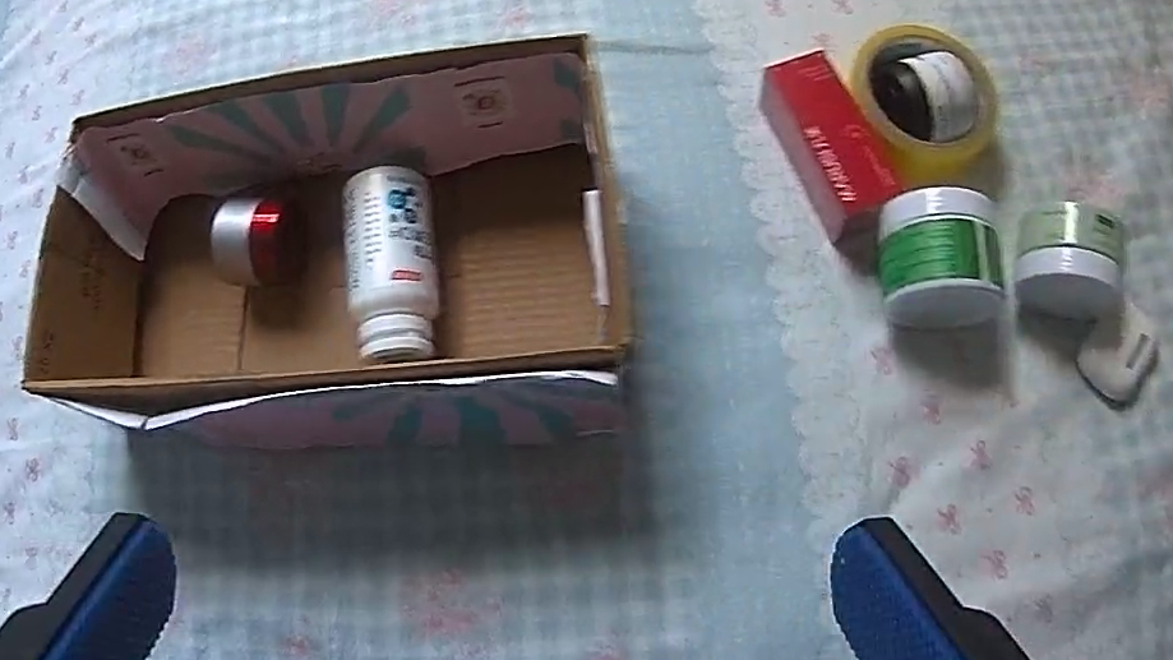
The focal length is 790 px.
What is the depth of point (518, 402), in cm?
34.6
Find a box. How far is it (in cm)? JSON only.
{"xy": [137, 336], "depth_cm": 46.0}
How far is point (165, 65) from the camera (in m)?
0.543
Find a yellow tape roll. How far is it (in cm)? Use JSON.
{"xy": [924, 164], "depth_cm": 38.2}
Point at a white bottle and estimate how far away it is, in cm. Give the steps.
Pixel: (392, 262)
Endpoints: (347, 267), (436, 259)
Span in pixels = √((436 - 347)² + (267 - 259)²) = 89 px
Actual span ≈ 4.7 cm
Distance = focal length × actual span / span in pixels = 790 × 4.7 / 89 = 41.7 cm
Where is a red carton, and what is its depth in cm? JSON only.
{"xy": [831, 146], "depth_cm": 38.9}
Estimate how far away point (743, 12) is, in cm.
46.6
